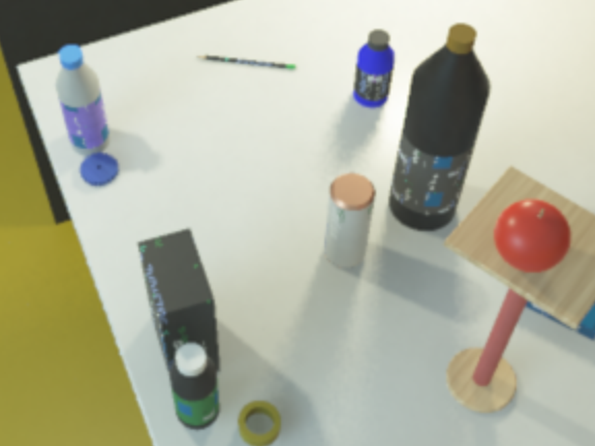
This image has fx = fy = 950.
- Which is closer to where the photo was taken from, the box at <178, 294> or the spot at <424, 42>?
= box at <178, 294>
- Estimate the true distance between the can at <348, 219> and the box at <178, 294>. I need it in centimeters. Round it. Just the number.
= 23
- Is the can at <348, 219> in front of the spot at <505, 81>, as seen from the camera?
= Yep
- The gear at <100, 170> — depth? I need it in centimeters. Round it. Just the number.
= 125
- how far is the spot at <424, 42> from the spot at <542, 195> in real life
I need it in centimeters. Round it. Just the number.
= 57
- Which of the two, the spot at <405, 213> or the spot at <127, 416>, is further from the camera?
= spot at <127, 416>
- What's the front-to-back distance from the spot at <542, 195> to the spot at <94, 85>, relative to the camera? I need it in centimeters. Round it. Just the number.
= 29
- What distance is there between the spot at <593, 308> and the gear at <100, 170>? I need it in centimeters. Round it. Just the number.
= 64
